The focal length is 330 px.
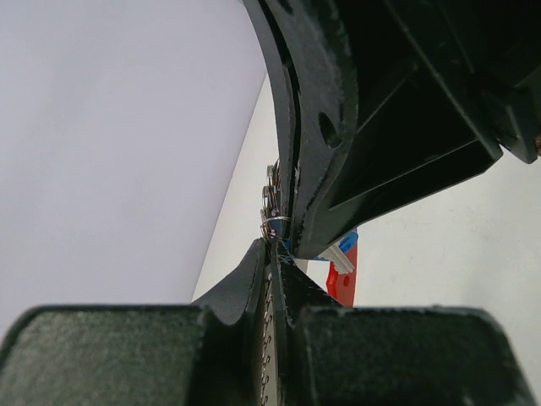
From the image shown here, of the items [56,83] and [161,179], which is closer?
[56,83]

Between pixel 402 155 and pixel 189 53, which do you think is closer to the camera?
pixel 402 155

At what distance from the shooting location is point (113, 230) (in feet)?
2.074

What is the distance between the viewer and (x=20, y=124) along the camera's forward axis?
1.799ft

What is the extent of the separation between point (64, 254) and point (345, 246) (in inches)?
23.18

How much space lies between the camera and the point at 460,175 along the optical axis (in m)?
0.108

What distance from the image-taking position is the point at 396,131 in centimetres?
9.2

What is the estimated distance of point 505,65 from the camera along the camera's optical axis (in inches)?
2.48

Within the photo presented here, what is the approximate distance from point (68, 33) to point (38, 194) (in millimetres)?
292

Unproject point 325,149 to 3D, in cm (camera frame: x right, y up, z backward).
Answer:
(1.3, 1.5, -8.4)

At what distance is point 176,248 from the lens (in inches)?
28.10

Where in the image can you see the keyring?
(275, 222)

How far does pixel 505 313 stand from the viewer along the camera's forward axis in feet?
1.003

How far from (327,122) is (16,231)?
25.15 inches

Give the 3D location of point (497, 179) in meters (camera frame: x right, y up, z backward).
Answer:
(0.243, 0.031, -0.354)

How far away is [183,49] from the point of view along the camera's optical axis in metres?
0.716

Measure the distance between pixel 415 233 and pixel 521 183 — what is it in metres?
0.118

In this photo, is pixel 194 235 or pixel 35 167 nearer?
pixel 35 167

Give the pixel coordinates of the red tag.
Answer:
(344, 288)
